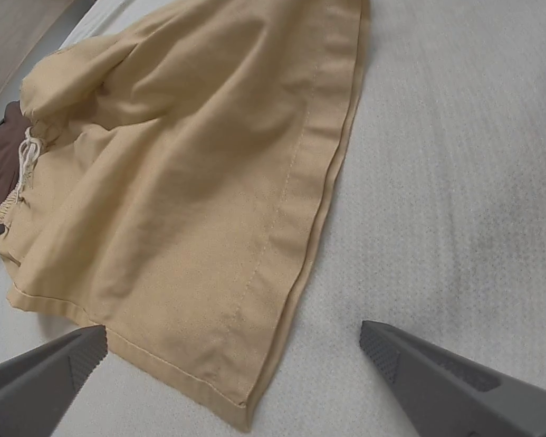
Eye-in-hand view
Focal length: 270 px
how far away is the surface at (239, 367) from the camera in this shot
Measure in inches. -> 4.0in
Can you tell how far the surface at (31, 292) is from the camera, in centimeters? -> 13.8cm
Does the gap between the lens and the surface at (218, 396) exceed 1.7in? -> Yes
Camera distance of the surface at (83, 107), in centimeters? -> 22.6cm
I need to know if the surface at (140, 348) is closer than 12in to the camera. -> Yes
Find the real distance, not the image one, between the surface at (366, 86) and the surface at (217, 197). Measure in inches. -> 3.7in
